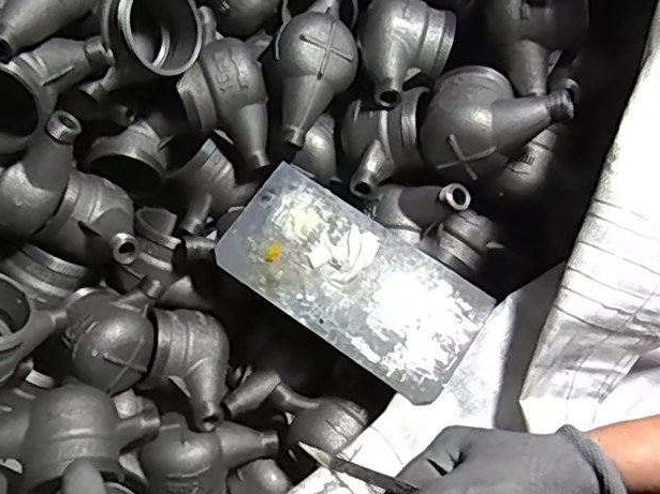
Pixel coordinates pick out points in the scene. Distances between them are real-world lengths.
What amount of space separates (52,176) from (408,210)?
12.74 inches

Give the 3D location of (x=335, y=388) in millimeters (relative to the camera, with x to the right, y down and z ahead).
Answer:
(5, 136, 606)

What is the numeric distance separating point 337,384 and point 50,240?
299 millimetres

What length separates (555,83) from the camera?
0.590 metres

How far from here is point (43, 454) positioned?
19.34 inches

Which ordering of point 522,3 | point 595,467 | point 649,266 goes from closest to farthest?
1. point 595,467
2. point 649,266
3. point 522,3

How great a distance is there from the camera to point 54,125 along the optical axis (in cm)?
50.7

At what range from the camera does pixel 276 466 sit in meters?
0.618

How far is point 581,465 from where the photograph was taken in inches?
14.36

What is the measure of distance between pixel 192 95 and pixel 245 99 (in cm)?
4.9

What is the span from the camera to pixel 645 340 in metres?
0.519

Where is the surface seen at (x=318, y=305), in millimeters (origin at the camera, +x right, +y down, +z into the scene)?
(-11, 53, 569)

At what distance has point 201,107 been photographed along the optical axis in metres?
0.583

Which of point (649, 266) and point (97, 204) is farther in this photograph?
point (97, 204)

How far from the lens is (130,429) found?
0.537m

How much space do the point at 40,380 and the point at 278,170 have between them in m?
0.302

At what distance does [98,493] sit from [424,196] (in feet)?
1.287

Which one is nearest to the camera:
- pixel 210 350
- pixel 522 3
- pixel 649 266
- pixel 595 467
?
pixel 595 467

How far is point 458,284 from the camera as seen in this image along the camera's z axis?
0.584 m

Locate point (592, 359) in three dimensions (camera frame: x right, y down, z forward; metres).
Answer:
(0.217, 0.093, 0.532)

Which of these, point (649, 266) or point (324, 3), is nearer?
point (649, 266)

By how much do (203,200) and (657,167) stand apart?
401 mm
